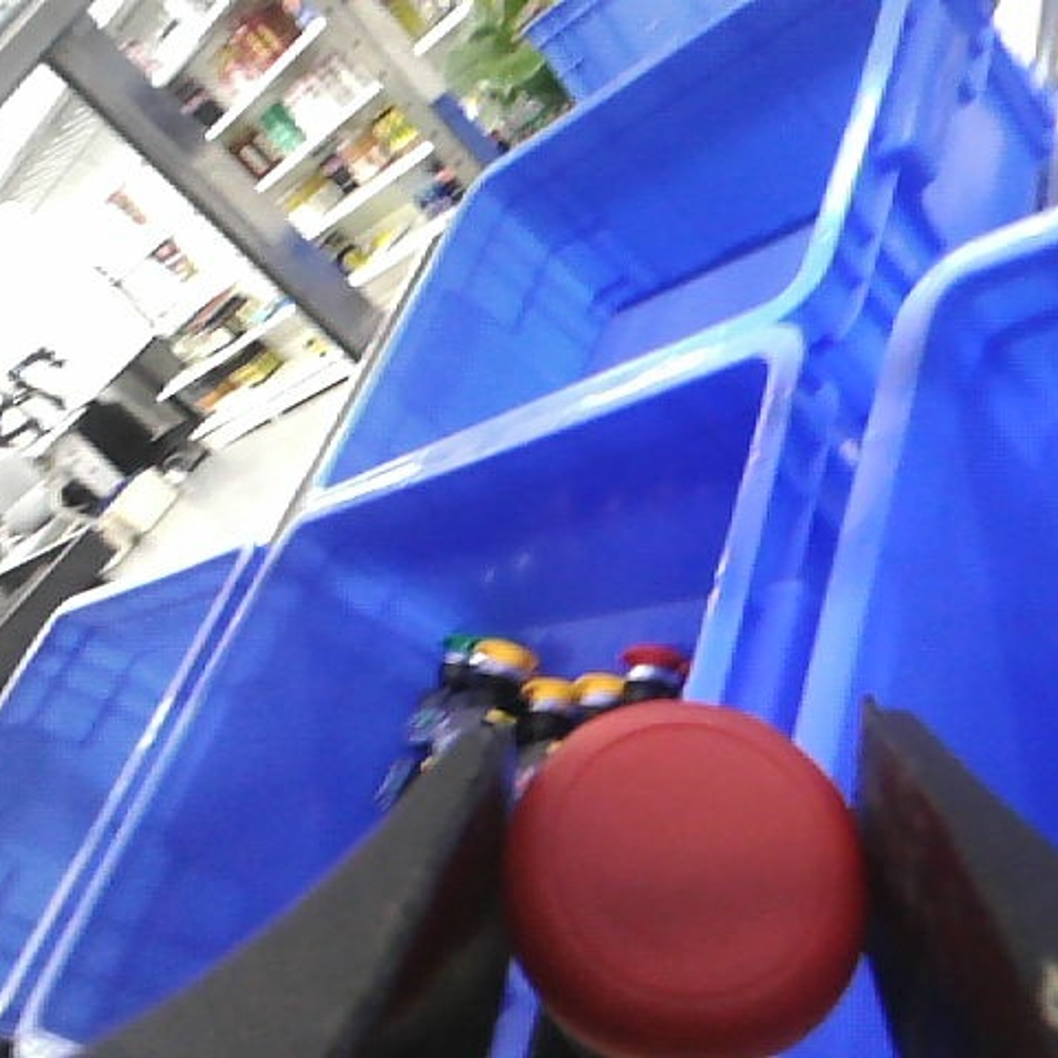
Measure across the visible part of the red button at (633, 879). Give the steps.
Actual span ≈ 3.5 cm
Edge pixels: (505, 879), (862, 879)
Span in pixels = 862 - 505 = 357 px
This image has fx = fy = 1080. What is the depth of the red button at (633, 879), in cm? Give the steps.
Depth = focal length * actual span / span in pixels = 1080 * 3.5 / 357 = 10.6 cm
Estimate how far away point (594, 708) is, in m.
0.60
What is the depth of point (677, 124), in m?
0.76
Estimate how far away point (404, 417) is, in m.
0.78
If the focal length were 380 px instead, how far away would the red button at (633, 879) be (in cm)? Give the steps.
Depth = focal length * actual span / span in pixels = 380 * 3.5 / 357 = 3.7 cm
